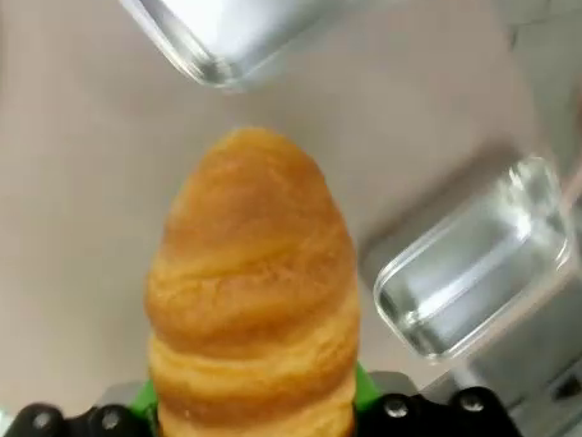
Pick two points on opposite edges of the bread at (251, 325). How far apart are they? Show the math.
Physical size ≈ 4.5 cm
Opposite edges: (154, 332), (358, 319)
Apparent size = √((358 - 154)² + (332 - 319)²) = 204 px
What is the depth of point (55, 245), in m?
0.341
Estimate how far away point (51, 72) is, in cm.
28.2
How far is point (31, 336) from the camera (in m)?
0.377
